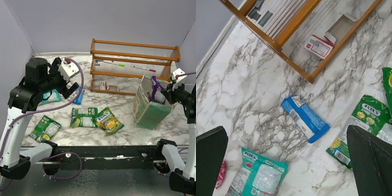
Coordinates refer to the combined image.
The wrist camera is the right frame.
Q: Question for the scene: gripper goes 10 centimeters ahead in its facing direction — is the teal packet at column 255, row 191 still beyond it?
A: No
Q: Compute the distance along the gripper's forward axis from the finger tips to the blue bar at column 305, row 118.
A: Something like 21.0 centimeters.
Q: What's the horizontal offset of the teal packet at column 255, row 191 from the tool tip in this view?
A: 8.9 centimeters left, roughly.
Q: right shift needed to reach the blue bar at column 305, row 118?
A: Yes
